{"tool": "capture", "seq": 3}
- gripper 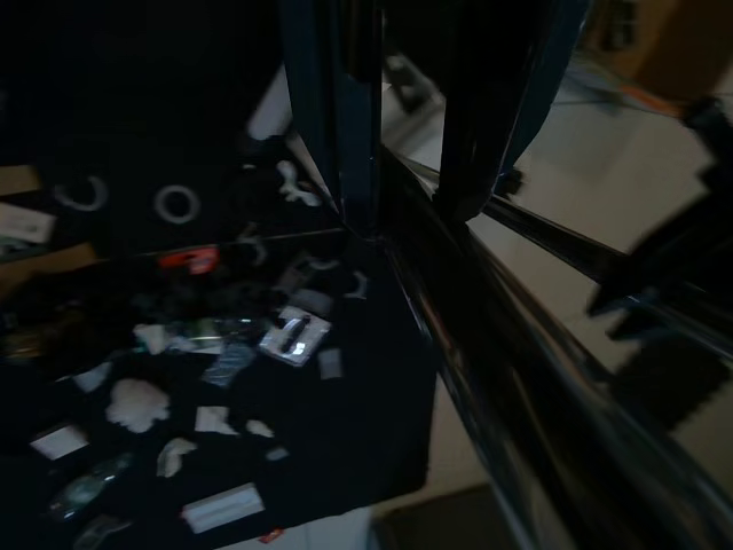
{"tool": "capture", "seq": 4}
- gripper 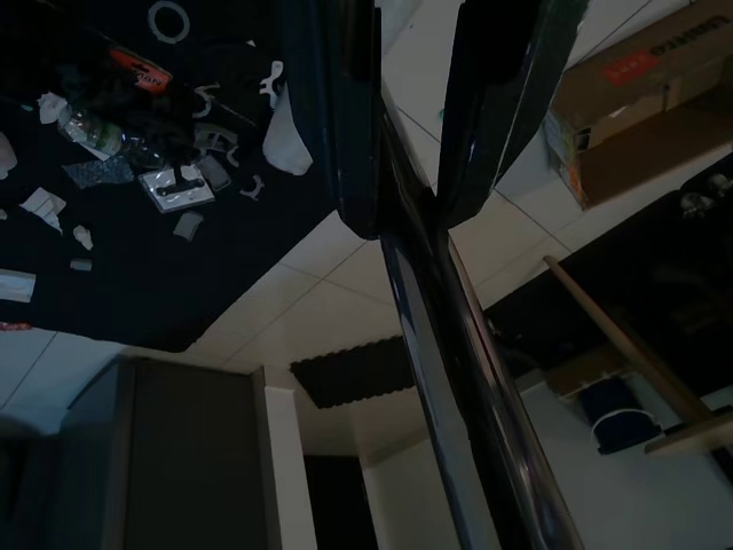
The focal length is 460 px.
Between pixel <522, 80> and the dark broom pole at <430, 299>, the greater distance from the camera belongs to the dark broom pole at <430, 299>.
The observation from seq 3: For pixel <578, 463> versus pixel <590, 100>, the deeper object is pixel <590, 100>.
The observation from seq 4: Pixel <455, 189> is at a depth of 9.0 cm.
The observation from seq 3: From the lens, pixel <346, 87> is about 6.5 cm away.
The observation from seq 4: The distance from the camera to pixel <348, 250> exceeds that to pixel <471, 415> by 110.4 cm.
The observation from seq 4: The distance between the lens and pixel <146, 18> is 65.3 cm.
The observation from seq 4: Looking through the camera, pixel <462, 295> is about 9.1 cm away.
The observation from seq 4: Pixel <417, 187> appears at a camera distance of 10.6 cm.
